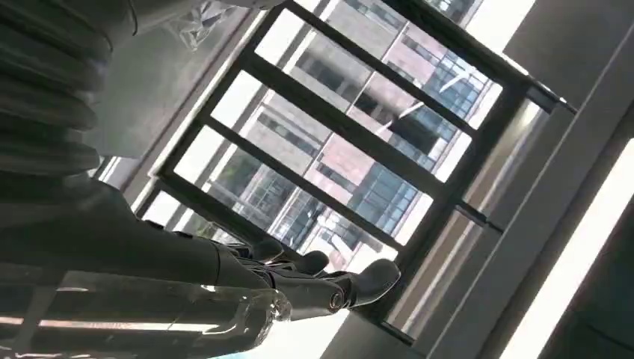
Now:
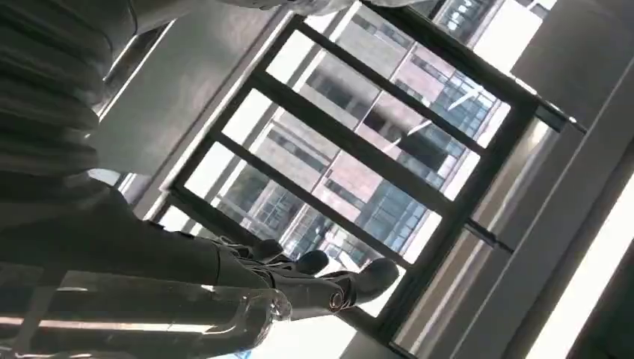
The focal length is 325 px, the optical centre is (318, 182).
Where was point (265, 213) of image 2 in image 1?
[257, 197]
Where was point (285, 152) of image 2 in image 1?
[276, 136]
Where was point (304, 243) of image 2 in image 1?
[297, 227]
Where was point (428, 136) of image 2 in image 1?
[420, 118]
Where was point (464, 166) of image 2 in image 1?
[455, 148]
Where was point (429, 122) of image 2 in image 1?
[421, 104]
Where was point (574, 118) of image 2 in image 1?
[564, 99]
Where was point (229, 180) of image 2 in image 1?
[219, 165]
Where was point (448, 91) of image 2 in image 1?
[439, 73]
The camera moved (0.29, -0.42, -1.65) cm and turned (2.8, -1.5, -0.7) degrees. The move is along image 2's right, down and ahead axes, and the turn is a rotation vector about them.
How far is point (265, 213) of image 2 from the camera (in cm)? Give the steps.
Same point in image 1: (257, 197)
Lens distortion: small
With the camera's turn undone = (257, 197) rotated by (-2.8, 1.5, 0.7) degrees = (265, 212)
Parallax in y = 212 − 213 = -1 px, too small to triangulate
Depth ≈ 260.9 cm
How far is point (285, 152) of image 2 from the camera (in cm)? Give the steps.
Same point in image 1: (276, 136)
Lens distortion: small
With the camera's turn undone = (276, 136) rotated by (-2.8, 1.5, 0.7) degrees = (285, 152)
Parallax in x = 285 − 285 = 0 px, too small to triangulate
Depth ≈ 267.3 cm
